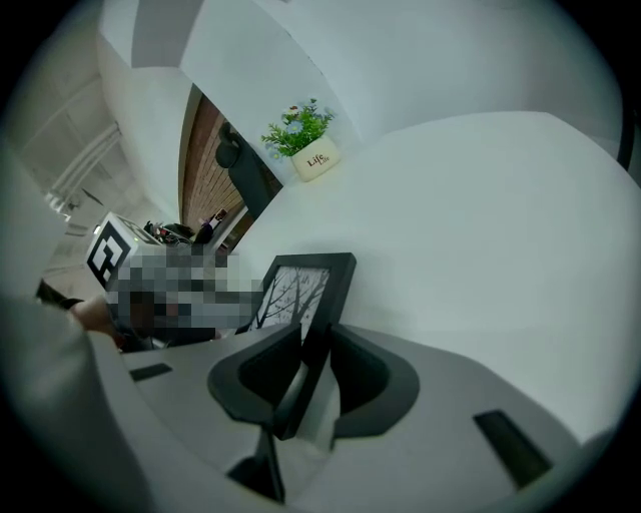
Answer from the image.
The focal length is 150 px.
Prompt: how much further is the spot at pixel column 365, row 187 than the spot at pixel column 446, row 250 from the cam
I need it in meters. Format: JSON
Response: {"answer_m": 0.114}

Prompt: how much further is the spot at pixel column 283, row 243 than the spot at pixel column 303, row 314 from the cam
I need it in meters. Format: JSON
Response: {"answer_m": 0.116}

Prompt: how much further is the spot at pixel column 383, row 271 than the spot at pixel column 427, row 354 from the cam
I need it in meters. Format: JSON
Response: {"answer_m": 0.061}

Prompt: What distance separates the spot at pixel column 218, row 130 from the camera (meters)? Format: JSON
Response: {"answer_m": 0.704}

